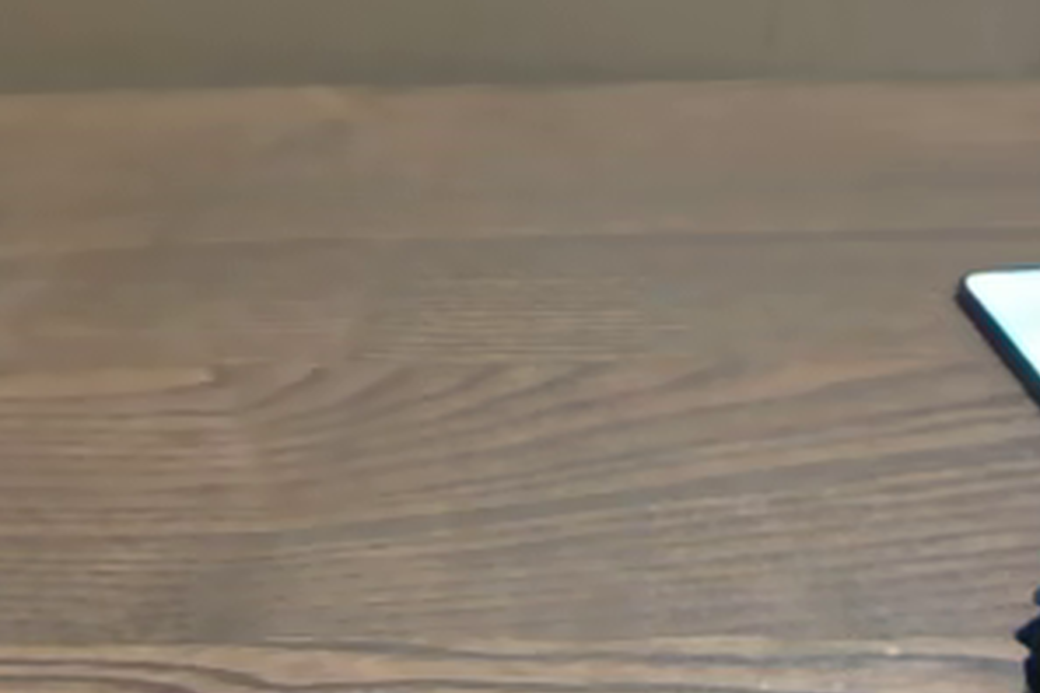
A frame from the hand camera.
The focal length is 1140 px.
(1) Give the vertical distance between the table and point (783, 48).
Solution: 15 millimetres
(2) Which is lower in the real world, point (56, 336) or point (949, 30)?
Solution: Point (56, 336)
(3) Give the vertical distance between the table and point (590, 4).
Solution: 40 millimetres
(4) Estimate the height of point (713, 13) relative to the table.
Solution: 35 millimetres
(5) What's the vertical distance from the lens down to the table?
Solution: 246 millimetres
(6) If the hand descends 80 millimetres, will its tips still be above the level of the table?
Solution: Yep
